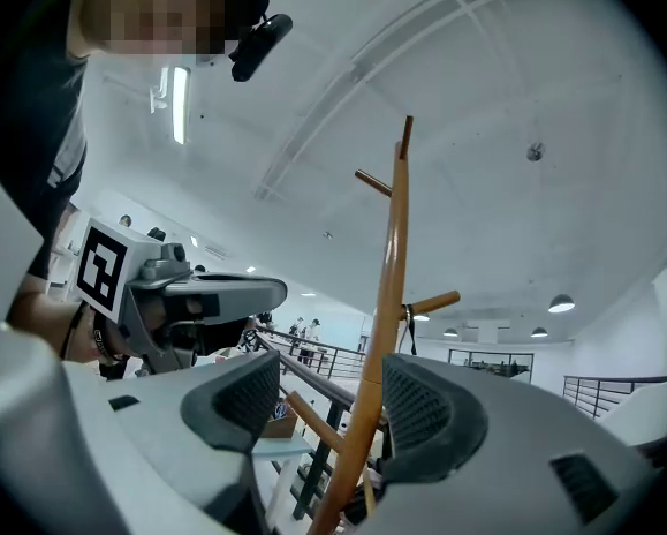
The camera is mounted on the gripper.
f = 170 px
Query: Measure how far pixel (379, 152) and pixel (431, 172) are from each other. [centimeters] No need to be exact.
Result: 78
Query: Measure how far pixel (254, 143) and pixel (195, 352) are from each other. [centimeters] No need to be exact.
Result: 304
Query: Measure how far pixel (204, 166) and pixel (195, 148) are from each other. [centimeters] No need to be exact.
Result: 42
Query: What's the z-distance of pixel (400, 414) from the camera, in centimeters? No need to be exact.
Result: 7
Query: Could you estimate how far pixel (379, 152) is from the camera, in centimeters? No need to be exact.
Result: 210
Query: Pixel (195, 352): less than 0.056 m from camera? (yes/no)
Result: No.
